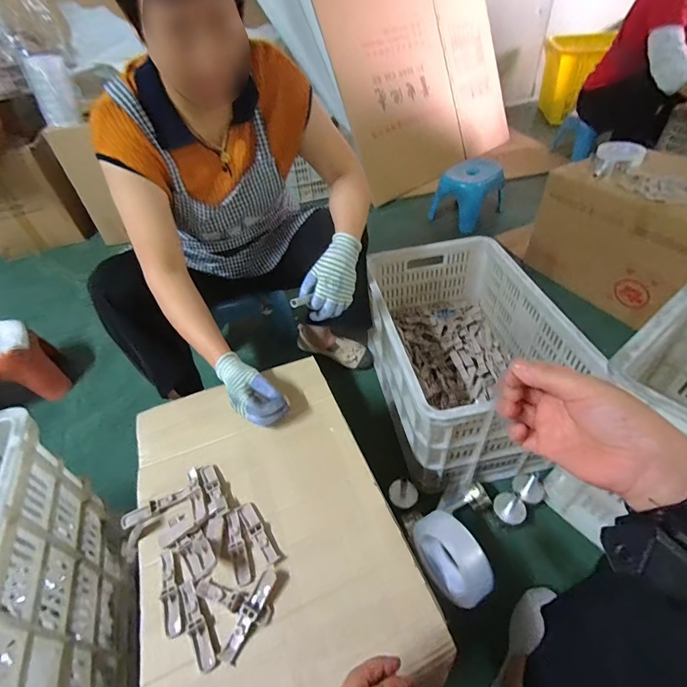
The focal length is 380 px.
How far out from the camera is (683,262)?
978 millimetres

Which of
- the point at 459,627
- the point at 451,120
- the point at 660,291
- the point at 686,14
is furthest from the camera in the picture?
the point at 451,120

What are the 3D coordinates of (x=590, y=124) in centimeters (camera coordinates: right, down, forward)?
(133.0, -117.7, 204.2)

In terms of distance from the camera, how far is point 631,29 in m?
1.64

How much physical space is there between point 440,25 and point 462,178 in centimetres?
95.3

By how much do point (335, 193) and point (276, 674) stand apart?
2.550 ft

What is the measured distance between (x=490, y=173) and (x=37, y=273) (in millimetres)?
2046

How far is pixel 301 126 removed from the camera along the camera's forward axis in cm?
77.1

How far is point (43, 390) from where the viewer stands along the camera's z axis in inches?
43.61

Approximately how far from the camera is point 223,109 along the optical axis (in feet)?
2.27

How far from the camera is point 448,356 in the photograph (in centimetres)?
102.2

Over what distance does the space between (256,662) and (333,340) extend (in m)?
0.80

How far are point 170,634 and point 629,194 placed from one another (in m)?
1.41

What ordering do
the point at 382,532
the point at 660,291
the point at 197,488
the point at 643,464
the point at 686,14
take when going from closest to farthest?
the point at 643,464
the point at 382,532
the point at 197,488
the point at 660,291
the point at 686,14

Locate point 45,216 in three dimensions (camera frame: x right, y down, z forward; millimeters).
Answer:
(-1382, -590, 1764)

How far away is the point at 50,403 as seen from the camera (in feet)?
3.75

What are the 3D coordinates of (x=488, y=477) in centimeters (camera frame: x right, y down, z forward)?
(32.5, 30.0, 85.2)

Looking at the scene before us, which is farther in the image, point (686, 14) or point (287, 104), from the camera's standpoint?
point (686, 14)

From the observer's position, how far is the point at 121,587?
2.392ft

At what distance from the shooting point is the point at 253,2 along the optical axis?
1612mm

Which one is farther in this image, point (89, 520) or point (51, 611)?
point (89, 520)

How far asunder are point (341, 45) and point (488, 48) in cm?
105.3

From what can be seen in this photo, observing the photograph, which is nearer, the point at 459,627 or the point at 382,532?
the point at 382,532
